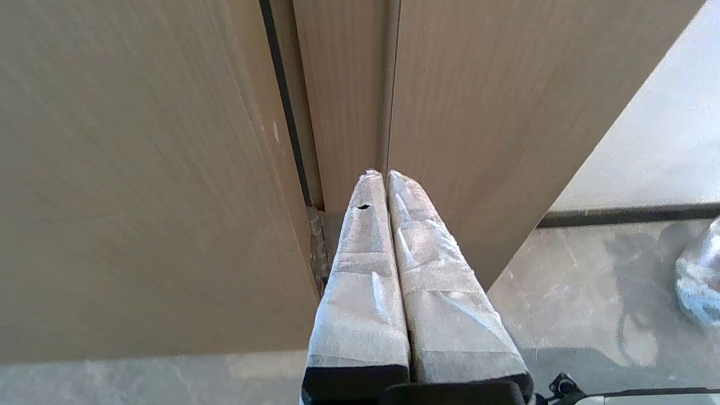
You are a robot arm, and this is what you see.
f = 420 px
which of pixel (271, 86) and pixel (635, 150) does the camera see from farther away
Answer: pixel (635, 150)
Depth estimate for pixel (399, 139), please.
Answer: 12.8 inches
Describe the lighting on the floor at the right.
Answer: Bright, with visible shadows.
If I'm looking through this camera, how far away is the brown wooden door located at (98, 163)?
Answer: 9.5 inches
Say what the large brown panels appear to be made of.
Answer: Wood or wood-grain laminate.
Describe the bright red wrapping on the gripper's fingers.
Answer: It's silvery white, not red.
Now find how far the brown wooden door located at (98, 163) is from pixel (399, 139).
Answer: 8.0 inches
